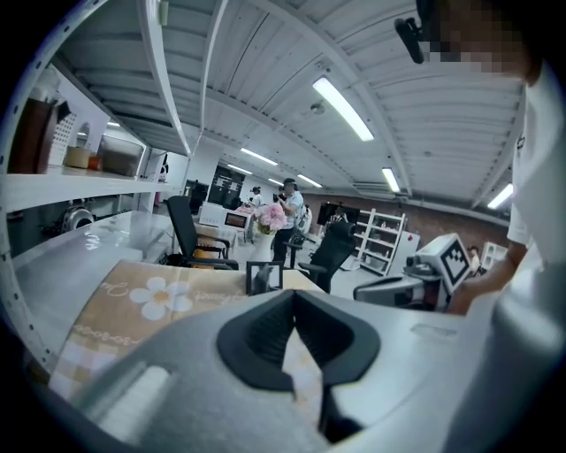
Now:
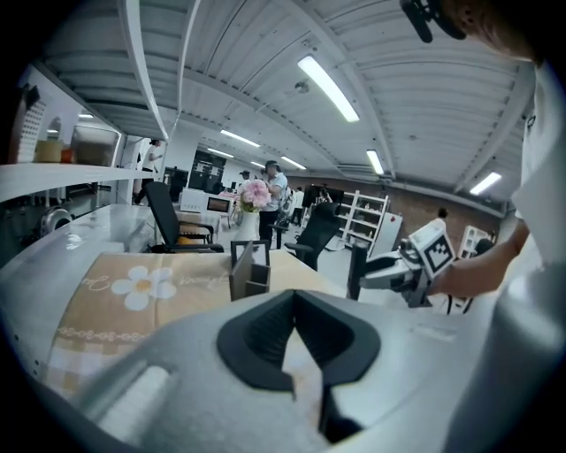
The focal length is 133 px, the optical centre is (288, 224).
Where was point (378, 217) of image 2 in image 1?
[394, 236]
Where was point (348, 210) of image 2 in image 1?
[363, 228]
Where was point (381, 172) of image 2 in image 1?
[397, 189]
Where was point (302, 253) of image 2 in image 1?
[315, 274]
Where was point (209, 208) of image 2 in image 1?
[226, 223]
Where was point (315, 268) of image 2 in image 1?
[328, 290]
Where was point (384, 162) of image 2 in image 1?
[400, 179]
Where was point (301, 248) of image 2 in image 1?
[314, 268]
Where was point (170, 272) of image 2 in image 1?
[187, 287]
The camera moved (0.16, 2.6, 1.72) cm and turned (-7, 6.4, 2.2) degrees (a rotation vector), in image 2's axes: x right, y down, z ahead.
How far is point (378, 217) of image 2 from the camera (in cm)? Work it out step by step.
In image 1: (394, 236)
Lens distortion: too large to triangulate
Estimated depth ~ 380.1 cm
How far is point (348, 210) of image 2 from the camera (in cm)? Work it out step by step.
In image 1: (363, 228)
Lens distortion: too large to triangulate
Estimated depth ~ 443.1 cm
